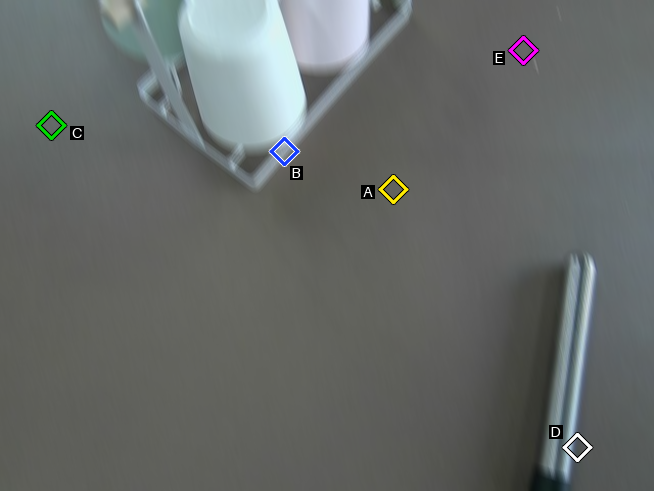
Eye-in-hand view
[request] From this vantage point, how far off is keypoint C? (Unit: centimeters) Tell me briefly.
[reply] Estimated at 42cm.
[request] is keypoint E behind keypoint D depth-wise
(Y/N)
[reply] Y.
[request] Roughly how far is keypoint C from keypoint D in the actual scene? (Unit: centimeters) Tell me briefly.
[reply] 52cm or so.
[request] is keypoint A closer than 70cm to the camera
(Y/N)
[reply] Y.
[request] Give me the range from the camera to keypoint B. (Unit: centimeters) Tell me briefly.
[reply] It's about 42cm away.
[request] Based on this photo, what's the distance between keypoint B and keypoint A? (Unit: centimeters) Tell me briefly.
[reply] Close to 10cm.
